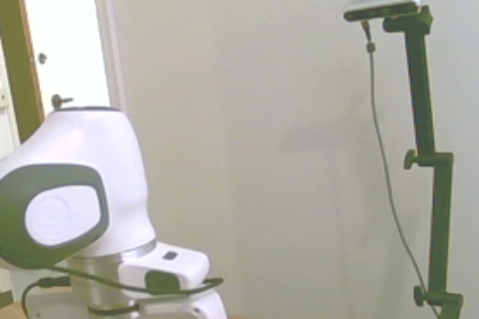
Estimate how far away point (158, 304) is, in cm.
60.5
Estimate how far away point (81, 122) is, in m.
0.575
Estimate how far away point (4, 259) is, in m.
0.528
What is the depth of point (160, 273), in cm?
59.2
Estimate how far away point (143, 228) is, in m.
0.612
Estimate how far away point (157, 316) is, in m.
0.623
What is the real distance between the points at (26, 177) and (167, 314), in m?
0.190
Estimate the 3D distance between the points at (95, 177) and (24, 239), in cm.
8.1
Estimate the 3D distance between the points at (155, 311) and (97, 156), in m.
0.153
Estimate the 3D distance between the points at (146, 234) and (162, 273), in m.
0.043
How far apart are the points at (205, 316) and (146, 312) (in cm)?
5.8
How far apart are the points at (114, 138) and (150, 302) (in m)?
0.152
